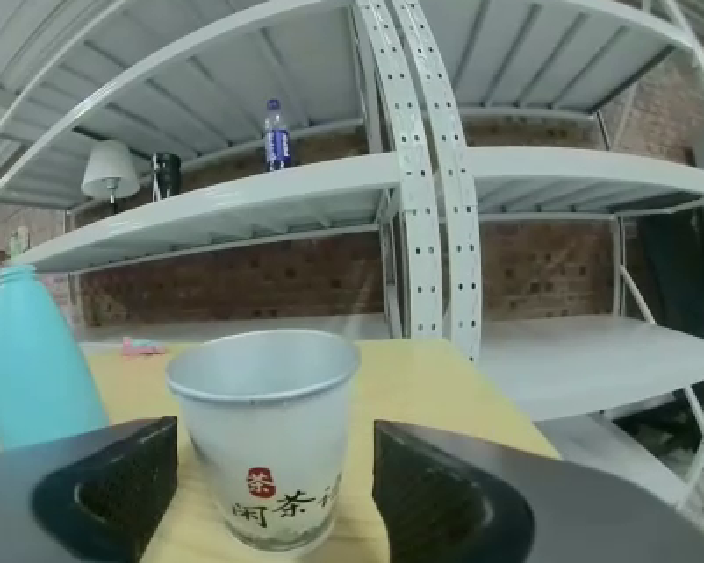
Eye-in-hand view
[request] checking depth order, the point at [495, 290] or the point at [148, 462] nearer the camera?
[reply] The point at [148, 462]
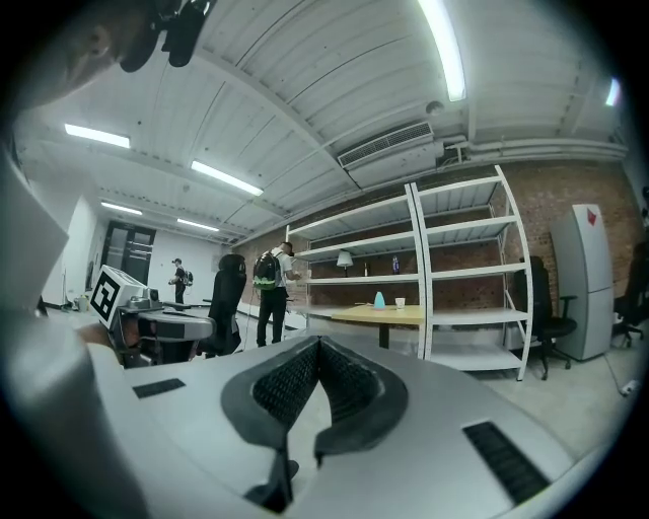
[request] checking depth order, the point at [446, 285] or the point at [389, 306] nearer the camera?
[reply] The point at [389, 306]
